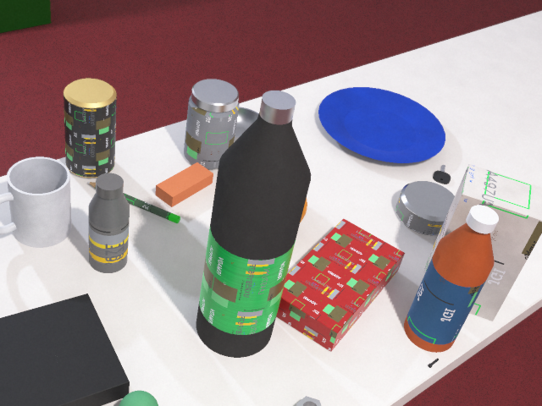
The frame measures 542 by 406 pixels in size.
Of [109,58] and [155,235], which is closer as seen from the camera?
[155,235]

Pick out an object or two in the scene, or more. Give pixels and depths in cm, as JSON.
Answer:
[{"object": "bottle", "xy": [452, 282], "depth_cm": 78.0}, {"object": "block", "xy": [184, 184], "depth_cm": 98.1}]

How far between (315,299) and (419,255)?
20.7cm

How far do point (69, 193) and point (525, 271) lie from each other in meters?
0.61

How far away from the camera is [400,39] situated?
9.135 feet

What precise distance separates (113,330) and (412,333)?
0.34m

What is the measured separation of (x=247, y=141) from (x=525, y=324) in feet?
4.32

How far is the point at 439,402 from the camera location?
1537mm

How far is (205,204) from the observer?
0.98m

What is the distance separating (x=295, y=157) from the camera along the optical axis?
0.66m

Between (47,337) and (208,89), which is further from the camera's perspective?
(208,89)

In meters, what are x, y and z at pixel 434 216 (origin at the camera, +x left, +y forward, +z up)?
(-0.223, 0.989, -0.018)

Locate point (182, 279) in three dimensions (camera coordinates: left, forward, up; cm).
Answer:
(10.7, 87.6, -9.2)

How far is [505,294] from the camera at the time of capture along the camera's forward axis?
2.868ft

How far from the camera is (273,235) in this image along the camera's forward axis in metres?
0.68

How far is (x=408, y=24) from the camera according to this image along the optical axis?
9.501ft

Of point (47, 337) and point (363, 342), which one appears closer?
point (47, 337)

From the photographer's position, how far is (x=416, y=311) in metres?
0.84
